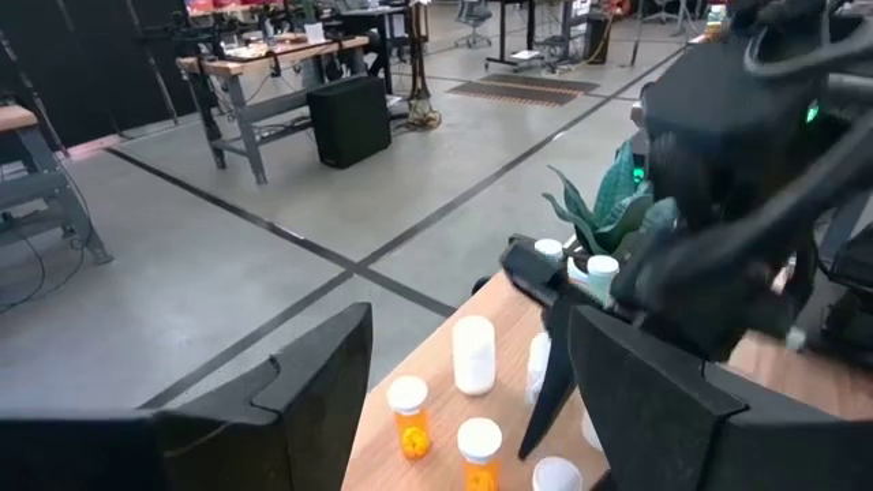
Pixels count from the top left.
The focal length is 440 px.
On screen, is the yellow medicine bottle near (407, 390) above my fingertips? Nope.
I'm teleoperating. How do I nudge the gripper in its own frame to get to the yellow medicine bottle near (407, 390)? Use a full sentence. The hand-frame displacement from the fingertips to the yellow medicine bottle near (407, 390) is 0.032 meters left, 0.134 meters down and 0.149 meters forward.
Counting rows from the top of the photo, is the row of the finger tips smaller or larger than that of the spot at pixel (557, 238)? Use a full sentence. The row number is larger for the finger tips.
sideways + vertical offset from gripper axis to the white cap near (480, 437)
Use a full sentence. Depth aside, aligning with the white cap near (480, 437) needs a move of 0.014 meters right and 0.140 meters down.
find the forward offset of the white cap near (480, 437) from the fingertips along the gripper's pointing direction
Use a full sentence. The approach depth from the fingertips to the white cap near (480, 437) is about 0.113 meters.
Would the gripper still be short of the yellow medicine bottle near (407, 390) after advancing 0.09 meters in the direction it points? yep
